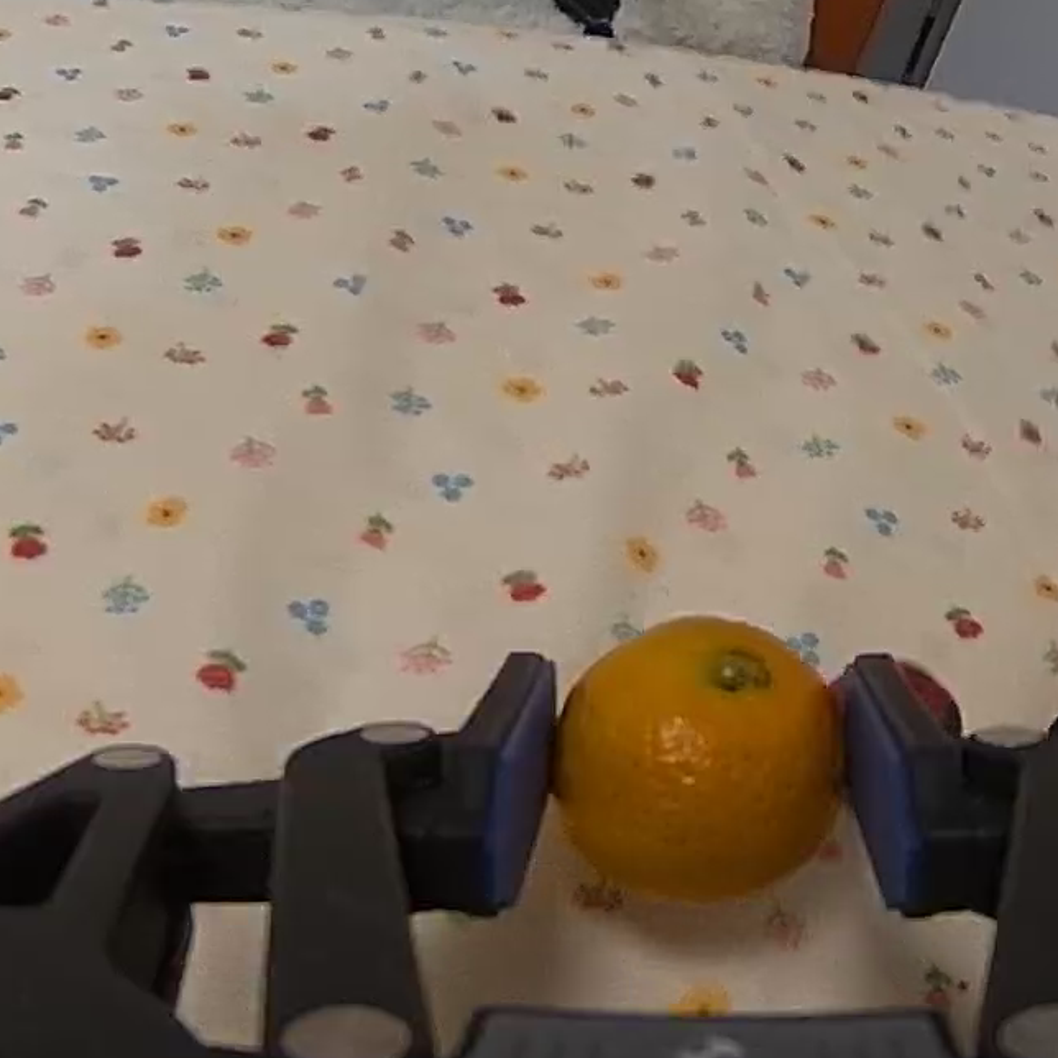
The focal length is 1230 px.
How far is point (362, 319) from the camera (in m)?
0.254
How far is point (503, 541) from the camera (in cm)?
22.0
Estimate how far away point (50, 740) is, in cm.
16.0
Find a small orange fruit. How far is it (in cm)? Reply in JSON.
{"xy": [699, 745], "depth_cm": 13.4}
